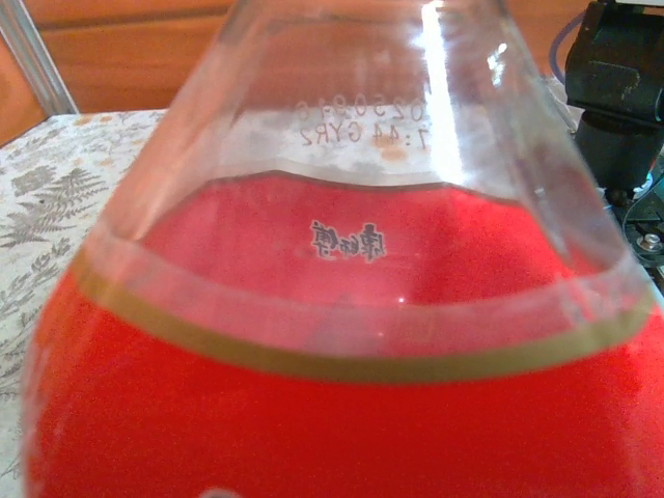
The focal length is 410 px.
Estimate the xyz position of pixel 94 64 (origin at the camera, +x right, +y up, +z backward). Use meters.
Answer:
(-0.399, 0.307, -0.672)

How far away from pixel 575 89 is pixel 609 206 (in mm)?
100

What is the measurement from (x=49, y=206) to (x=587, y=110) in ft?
1.762

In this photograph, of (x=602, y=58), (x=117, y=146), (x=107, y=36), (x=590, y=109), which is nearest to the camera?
(x=602, y=58)

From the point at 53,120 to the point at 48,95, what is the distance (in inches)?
3.01

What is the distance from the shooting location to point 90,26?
634 millimetres

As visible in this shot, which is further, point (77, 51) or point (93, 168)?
point (77, 51)

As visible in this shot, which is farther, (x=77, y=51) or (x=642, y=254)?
(x=77, y=51)

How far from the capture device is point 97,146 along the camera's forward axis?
1.832 feet

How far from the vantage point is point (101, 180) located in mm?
481

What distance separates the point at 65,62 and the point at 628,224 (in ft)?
2.715

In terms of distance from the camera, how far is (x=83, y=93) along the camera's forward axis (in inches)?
27.90

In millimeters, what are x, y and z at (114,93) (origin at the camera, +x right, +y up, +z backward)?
(-380, 269, -700)

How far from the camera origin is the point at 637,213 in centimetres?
32.0

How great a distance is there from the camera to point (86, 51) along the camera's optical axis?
66.0cm

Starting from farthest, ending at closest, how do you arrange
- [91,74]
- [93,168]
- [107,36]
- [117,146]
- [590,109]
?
[91,74] > [107,36] > [117,146] > [93,168] > [590,109]

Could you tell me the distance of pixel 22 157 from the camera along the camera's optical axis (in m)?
0.555

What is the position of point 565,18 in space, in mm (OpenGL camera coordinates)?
(321, 316, -551)

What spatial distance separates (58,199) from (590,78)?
528 mm

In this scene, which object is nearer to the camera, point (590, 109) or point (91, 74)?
point (590, 109)

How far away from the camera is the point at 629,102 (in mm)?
280

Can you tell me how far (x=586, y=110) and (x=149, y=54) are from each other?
62.9 cm

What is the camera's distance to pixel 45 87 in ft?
2.253
